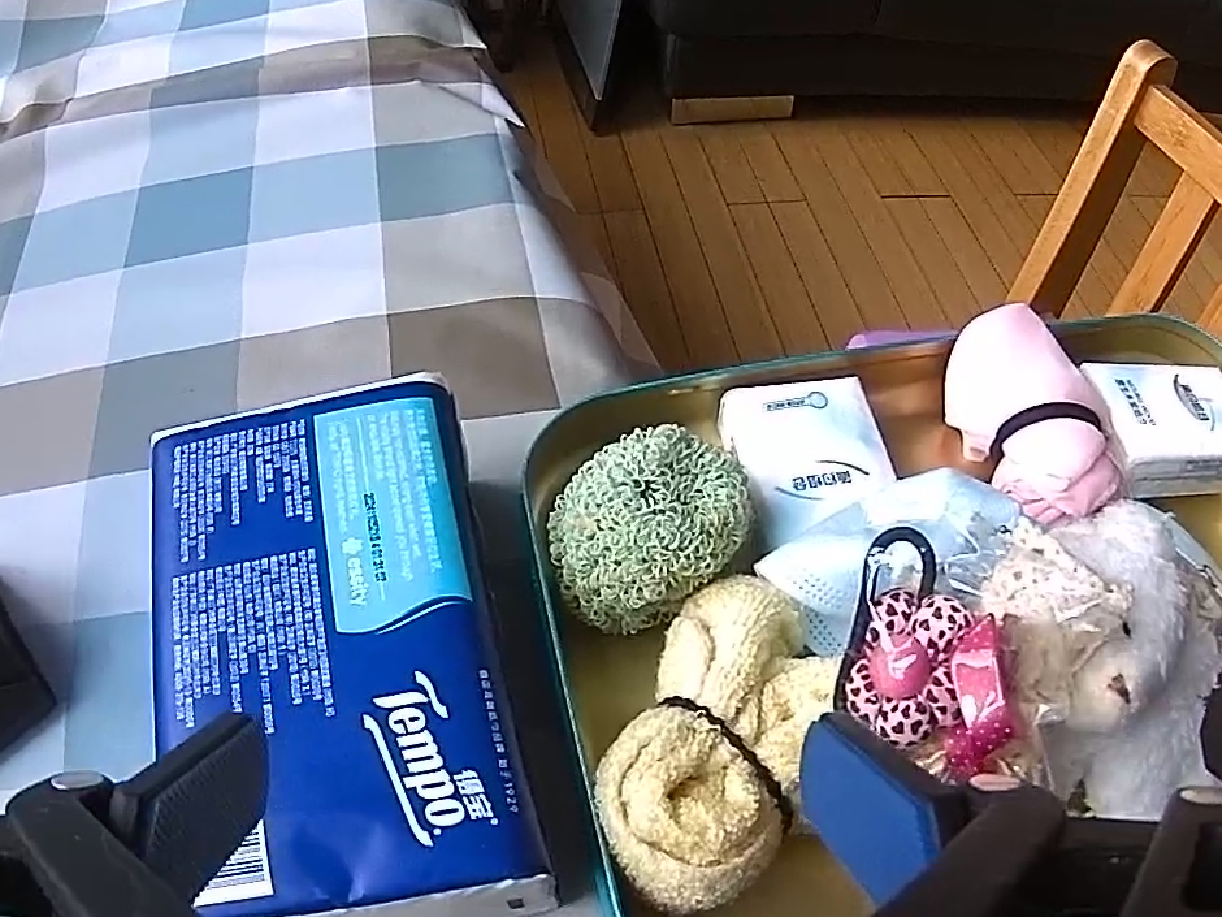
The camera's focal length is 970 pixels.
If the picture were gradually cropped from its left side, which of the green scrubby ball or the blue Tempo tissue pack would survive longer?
the green scrubby ball

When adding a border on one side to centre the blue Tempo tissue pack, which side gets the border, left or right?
left

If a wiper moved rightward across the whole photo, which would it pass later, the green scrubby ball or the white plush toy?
the white plush toy

